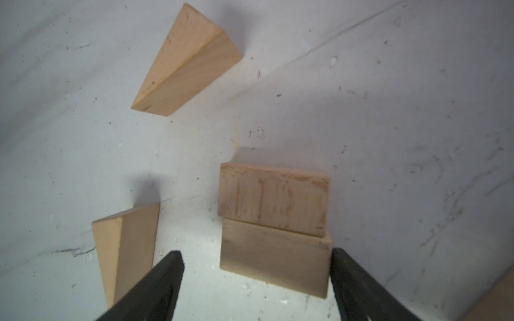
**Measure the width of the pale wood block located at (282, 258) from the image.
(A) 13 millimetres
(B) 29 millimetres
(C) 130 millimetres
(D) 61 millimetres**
(B)

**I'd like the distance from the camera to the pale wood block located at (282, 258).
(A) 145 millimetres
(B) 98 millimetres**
(B)

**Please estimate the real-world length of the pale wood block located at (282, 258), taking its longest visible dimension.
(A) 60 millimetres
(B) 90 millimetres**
(A)

